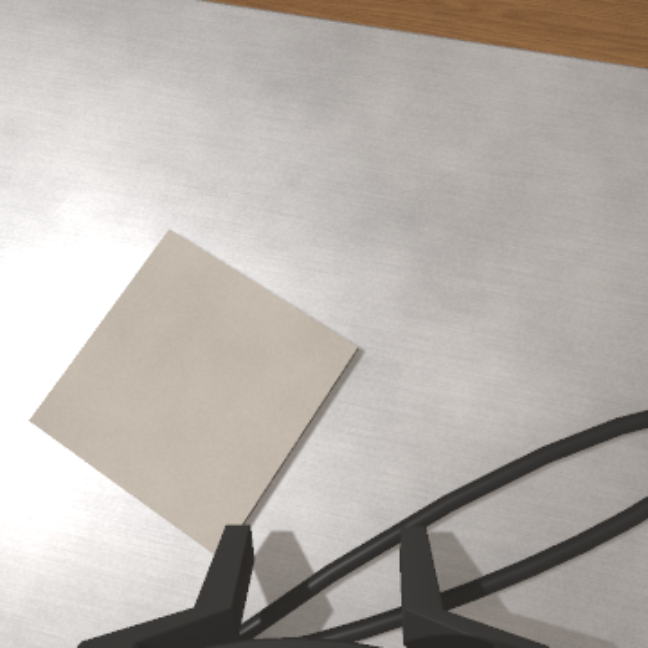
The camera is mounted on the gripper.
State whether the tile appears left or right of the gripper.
To line up with the tile, the gripper must shift left.
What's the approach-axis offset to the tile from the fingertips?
The approach depth from the fingertips to the tile is about 3.0 cm.
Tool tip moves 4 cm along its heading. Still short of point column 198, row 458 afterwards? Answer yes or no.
no
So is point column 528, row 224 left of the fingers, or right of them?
Relative to my fingers, point column 528, row 224 is on my right.
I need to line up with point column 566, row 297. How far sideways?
The sideways correction needed to align the end effector with point column 566, row 297 is 6.2 cm right.
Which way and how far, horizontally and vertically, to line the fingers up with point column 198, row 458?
The in-plane displacement between the gripper axis and point column 198, row 458 amounts to 3.3 cm left and 1.0 cm up.
